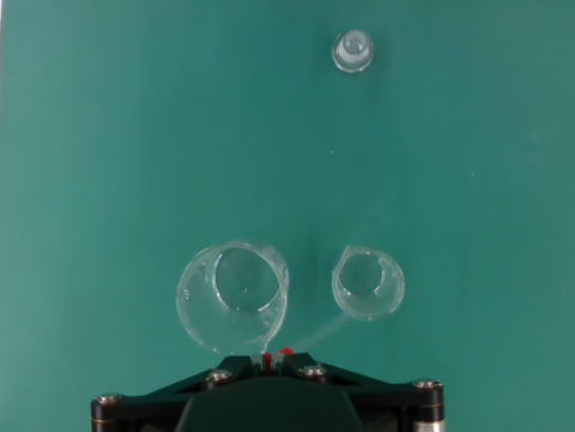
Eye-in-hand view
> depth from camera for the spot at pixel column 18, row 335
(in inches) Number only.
21.3
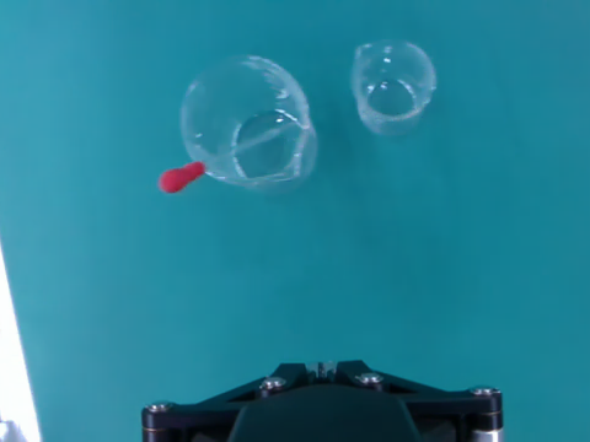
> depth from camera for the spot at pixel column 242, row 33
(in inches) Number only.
19.5
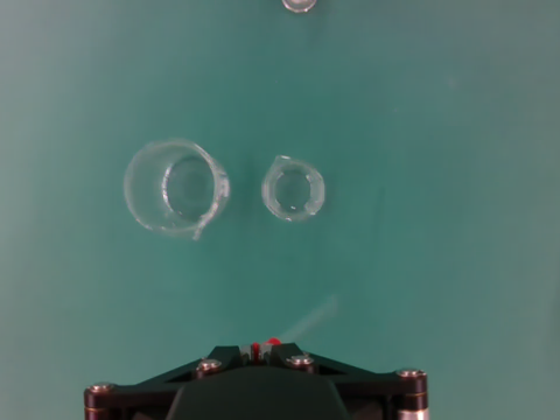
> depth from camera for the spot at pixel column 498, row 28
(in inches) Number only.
22.2
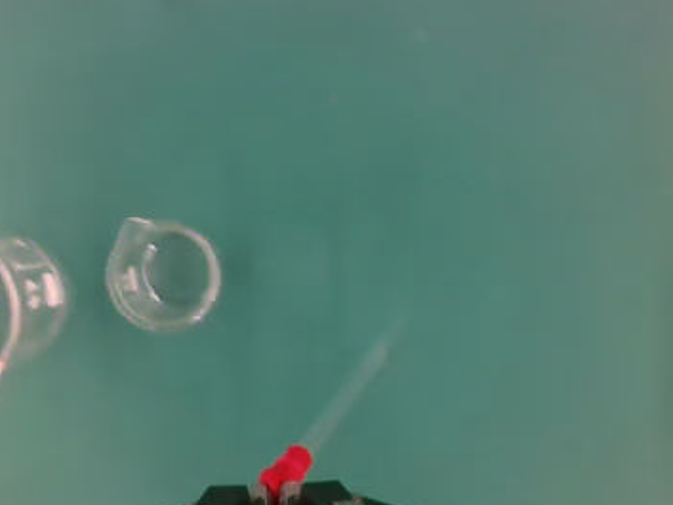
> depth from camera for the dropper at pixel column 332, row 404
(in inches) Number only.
21.3
